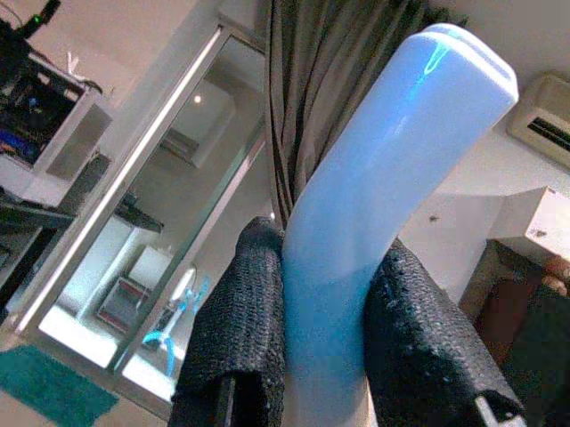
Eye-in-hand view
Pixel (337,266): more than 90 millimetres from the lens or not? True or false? false
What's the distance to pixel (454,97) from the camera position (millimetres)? 66
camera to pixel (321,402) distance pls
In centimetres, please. 7.7
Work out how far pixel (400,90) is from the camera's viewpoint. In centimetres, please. 6.8
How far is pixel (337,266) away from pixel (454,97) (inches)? 1.5
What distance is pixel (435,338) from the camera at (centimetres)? 5.5
